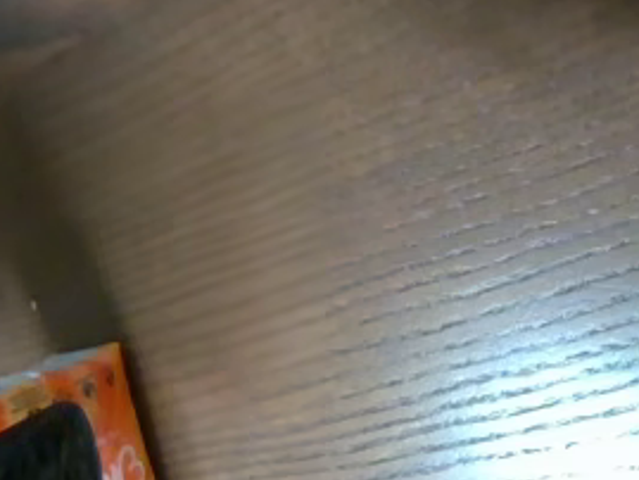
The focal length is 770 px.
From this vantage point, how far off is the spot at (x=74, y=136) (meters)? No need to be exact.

About 0.23 m.

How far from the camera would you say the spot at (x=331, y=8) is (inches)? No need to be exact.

The camera is 7 in from the spot at (x=331, y=8).

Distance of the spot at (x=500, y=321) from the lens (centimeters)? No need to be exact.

19 cm or so.

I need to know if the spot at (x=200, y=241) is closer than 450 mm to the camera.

Yes

